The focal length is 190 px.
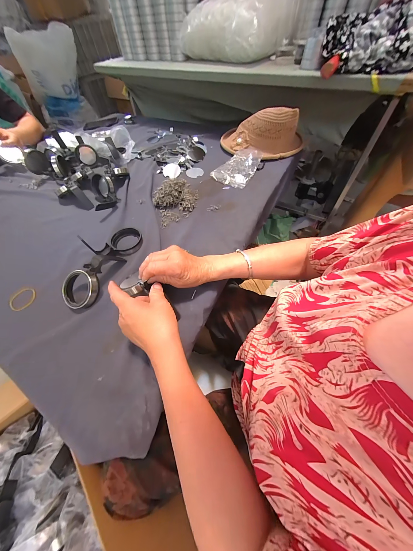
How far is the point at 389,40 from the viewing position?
412 mm

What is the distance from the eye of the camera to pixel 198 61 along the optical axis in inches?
25.86

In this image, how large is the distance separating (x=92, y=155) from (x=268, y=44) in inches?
27.64

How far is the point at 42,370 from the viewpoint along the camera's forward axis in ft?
1.005

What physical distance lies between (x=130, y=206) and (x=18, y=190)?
39.7 centimetres

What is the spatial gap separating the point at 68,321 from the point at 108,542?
0.334m

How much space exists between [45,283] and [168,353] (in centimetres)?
34.0

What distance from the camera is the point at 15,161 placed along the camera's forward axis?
0.624m

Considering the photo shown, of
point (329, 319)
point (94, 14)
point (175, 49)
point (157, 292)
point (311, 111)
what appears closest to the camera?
point (329, 319)

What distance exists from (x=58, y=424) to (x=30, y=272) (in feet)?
1.038

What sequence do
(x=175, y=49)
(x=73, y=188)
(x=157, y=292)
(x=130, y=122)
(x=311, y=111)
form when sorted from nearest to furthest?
1. (x=157, y=292)
2. (x=73, y=188)
3. (x=311, y=111)
4. (x=175, y=49)
5. (x=130, y=122)

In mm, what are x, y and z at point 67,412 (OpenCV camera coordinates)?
(-197, 191, 275)

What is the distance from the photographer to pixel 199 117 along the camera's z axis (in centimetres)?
86.9

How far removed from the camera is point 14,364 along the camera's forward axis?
31.1 cm

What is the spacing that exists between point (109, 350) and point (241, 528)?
26.3cm

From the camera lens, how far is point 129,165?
619 mm

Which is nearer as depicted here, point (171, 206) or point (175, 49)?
point (171, 206)

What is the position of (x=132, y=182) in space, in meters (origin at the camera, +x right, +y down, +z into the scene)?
(-0.228, -0.292, 0.572)

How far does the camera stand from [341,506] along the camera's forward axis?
0.466ft

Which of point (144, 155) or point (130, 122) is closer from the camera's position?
point (144, 155)

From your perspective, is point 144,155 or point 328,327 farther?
point 144,155

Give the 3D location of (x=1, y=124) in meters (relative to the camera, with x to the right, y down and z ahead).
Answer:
(-0.823, -0.612, 0.726)

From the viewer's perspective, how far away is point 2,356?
1.059ft
